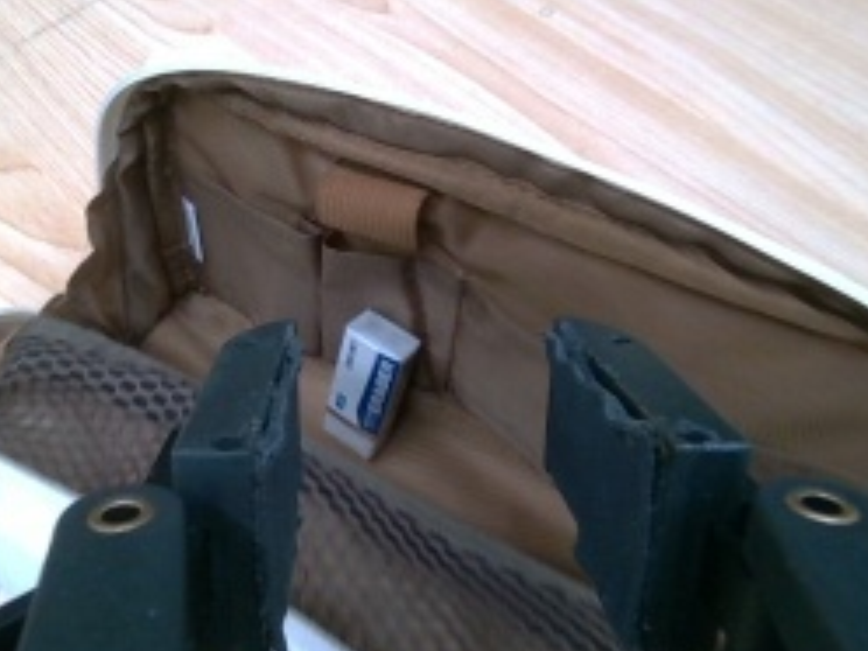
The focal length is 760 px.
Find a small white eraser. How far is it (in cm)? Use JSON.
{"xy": [376, 351], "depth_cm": 19.7}
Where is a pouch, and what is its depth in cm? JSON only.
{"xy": [306, 201], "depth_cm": 18.4}
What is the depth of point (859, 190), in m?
0.272
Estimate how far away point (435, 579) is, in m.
0.148
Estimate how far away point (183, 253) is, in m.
0.232
